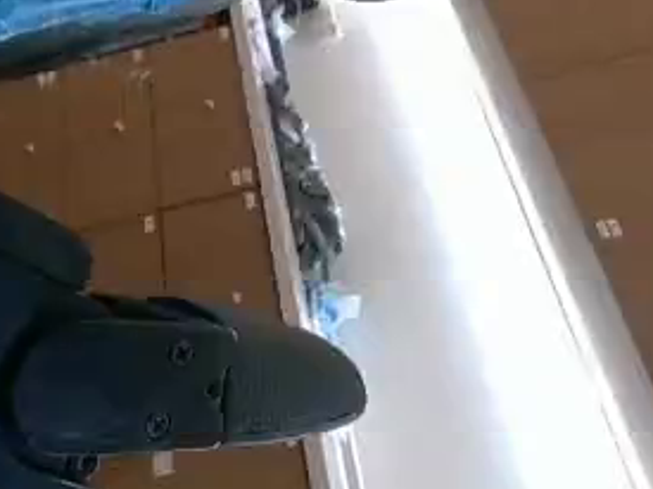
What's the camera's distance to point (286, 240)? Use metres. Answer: 2.08
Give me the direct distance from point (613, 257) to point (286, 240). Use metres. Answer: 0.69
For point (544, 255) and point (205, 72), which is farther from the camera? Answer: point (205, 72)
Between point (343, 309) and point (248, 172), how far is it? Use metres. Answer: 0.40
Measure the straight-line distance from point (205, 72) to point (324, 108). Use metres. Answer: 0.41
